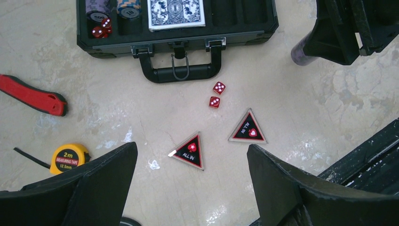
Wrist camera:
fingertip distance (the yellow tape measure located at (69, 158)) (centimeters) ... 29.8
